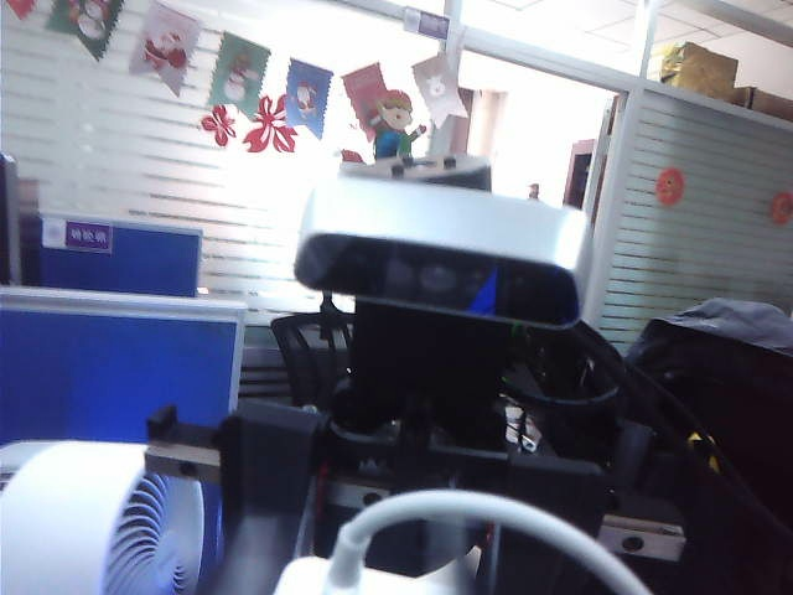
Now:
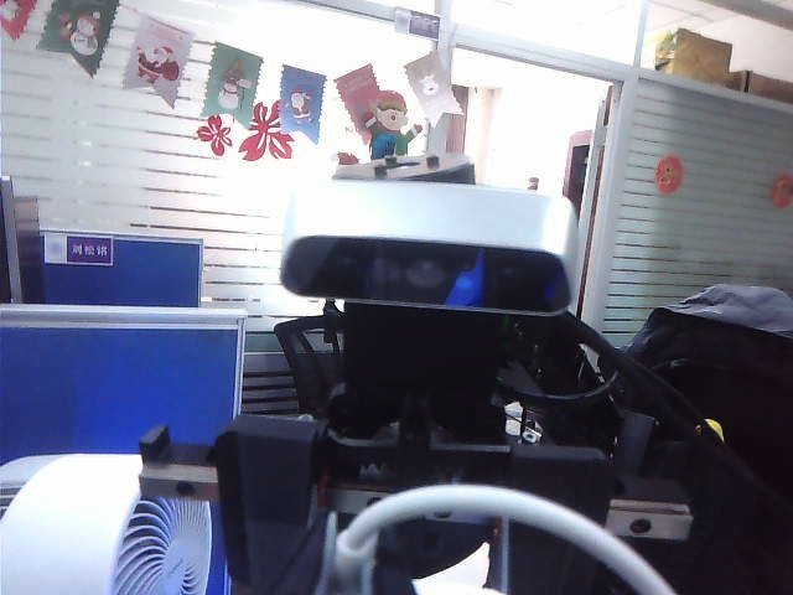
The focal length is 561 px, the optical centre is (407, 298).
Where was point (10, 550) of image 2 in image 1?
[2, 537]
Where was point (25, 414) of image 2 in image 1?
[19, 398]
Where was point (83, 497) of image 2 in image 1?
[78, 486]
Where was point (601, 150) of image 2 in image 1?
[604, 159]
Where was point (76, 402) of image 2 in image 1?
[71, 388]
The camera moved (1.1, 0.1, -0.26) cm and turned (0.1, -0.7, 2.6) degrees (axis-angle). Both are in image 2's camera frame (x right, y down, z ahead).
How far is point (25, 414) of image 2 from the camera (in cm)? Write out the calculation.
In image 1: (19, 398)
Lens distortion: small
Corrected for the turn = (19, 398) rotated by (-0.1, 0.7, -2.6) degrees = (34, 415)
Shift in x = 34 - 25 = 9 px, too small to triangulate
Estimated depth ~ 64.3 cm
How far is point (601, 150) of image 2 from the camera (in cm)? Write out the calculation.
In image 1: (604, 159)
Lens distortion: small
Corrected for the turn = (604, 159) rotated by (-0.1, 0.7, -2.6) degrees = (605, 150)
Shift in x = 605 - 601 = 4 px, too small to triangulate
Estimated depth ~ 201.1 cm
